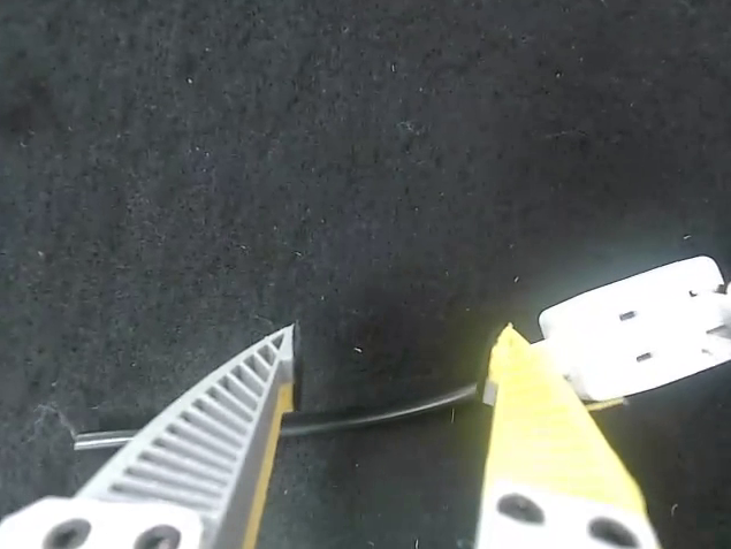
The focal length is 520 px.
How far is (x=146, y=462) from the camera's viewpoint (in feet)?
0.291

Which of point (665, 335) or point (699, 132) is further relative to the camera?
point (699, 132)

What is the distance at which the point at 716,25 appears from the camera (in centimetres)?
17.1

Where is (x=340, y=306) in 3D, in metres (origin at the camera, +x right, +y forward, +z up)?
(-0.007, 0.152, -0.009)

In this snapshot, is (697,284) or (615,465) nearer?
(615,465)

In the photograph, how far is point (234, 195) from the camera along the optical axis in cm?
15.2

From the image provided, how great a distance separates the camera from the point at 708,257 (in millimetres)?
163

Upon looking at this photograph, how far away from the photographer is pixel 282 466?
0.484 feet

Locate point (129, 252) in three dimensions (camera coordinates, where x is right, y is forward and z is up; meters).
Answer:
(-0.067, 0.148, 0.006)

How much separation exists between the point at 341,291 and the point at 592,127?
93 millimetres

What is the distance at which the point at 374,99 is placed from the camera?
15.9 cm

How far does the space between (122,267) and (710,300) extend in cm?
16.3

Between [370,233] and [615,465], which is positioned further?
[370,233]

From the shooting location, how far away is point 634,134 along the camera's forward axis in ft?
0.542

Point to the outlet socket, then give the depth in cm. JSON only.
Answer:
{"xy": [637, 333], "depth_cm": 14.3}

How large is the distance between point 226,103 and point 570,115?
0.345 ft

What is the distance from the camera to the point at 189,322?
0.486 feet

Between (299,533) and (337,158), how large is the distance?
10.7 centimetres
